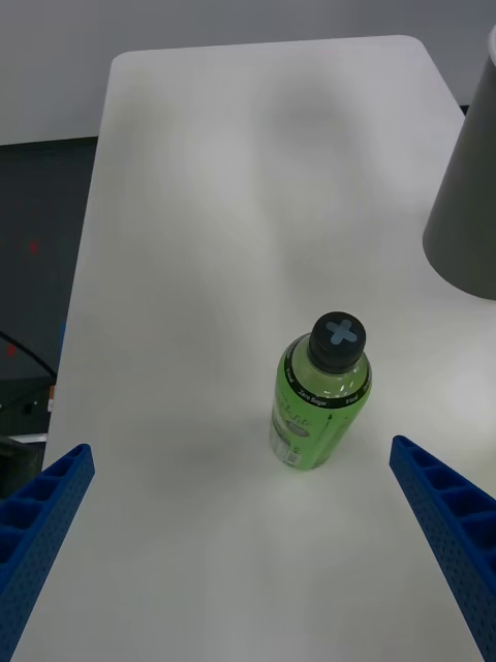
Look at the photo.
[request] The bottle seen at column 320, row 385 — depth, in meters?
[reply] 0.244 m
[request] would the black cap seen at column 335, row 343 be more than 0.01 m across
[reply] yes
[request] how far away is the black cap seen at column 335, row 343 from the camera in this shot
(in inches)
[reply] 8.7 in
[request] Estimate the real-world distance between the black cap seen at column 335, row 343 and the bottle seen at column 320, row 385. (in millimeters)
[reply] 35 mm
